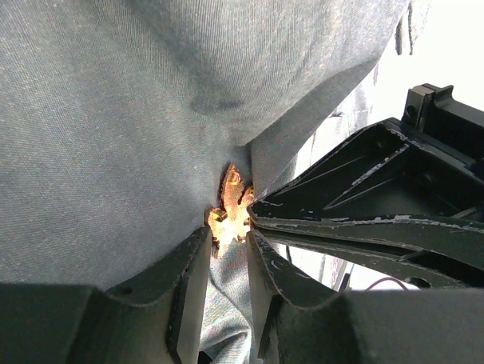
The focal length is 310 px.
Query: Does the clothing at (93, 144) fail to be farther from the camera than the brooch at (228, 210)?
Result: yes
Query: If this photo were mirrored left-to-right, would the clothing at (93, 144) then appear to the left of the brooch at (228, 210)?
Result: no
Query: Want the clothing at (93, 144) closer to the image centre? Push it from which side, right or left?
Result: left
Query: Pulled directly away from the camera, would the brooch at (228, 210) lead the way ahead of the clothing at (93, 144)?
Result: yes
